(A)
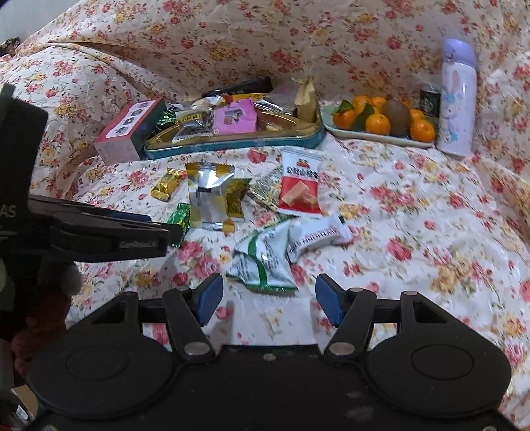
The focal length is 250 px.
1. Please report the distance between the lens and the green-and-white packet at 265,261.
~7.6 inches
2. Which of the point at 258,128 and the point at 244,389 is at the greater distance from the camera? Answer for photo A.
the point at 258,128
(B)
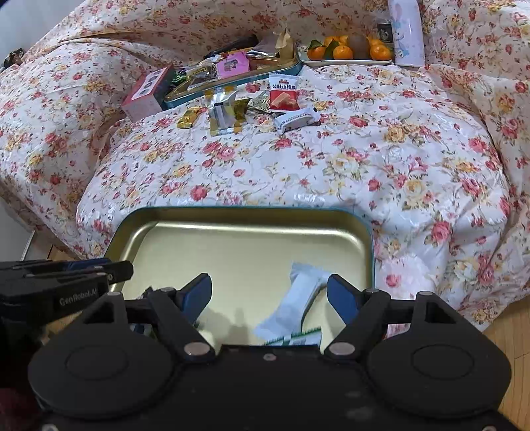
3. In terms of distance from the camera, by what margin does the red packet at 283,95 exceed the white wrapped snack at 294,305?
~5.9 inches
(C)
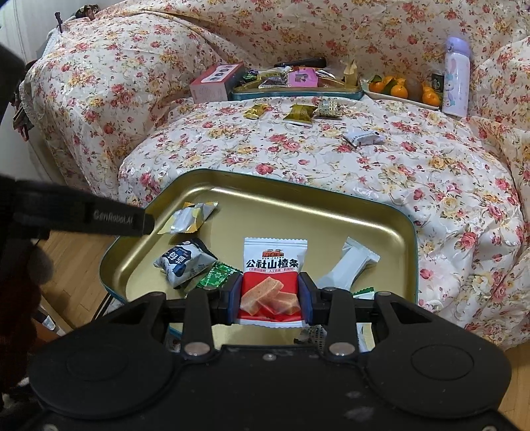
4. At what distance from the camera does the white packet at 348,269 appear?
~8.5 inches
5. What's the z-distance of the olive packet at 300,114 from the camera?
~16.2 inches
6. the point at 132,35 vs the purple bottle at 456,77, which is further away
the point at 132,35
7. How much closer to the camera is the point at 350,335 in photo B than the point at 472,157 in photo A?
8.9 inches
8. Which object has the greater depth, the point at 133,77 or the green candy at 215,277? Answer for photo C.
the point at 133,77
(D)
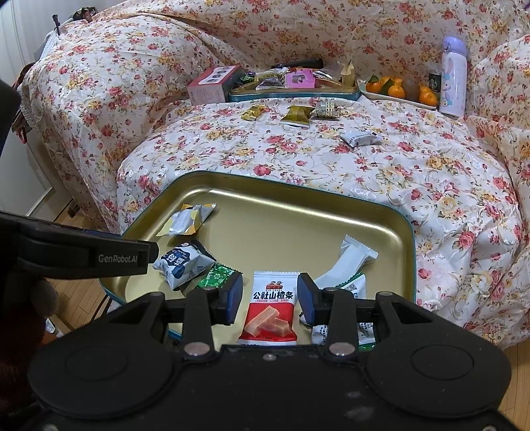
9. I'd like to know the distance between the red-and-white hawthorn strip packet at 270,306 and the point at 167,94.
~22.4 inches
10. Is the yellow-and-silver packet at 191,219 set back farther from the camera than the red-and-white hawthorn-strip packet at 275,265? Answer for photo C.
yes
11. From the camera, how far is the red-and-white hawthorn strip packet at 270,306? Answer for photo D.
~8.1 inches
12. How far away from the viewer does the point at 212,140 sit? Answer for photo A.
~14.0 inches
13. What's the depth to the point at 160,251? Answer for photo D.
~11.0 inches
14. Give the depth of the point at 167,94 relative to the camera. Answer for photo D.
~20.8 inches
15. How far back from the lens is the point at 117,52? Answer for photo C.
~16.0 inches
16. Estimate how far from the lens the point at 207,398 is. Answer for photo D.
~1.6 inches
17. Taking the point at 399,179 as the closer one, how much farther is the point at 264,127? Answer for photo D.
~5.5 inches
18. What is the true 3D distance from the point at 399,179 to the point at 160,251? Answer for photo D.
~12.5 inches
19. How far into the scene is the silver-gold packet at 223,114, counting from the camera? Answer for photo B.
~13.5 inches
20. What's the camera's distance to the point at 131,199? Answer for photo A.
~12.6 inches
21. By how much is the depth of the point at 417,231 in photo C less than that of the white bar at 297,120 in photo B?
2.4 inches
